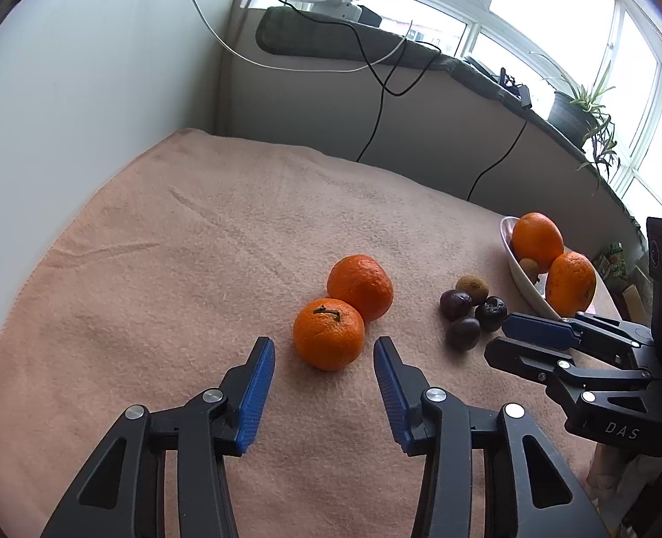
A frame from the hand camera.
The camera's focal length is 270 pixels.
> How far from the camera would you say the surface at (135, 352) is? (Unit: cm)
roughly 11.0 centimetres
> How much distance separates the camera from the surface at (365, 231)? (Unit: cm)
roughly 23.1 centimetres
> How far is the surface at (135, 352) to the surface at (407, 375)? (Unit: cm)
roughly 13.0 centimetres
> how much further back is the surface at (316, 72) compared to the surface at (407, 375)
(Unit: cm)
roughly 26.0 centimetres
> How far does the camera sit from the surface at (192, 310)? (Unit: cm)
roughly 13.9 centimetres
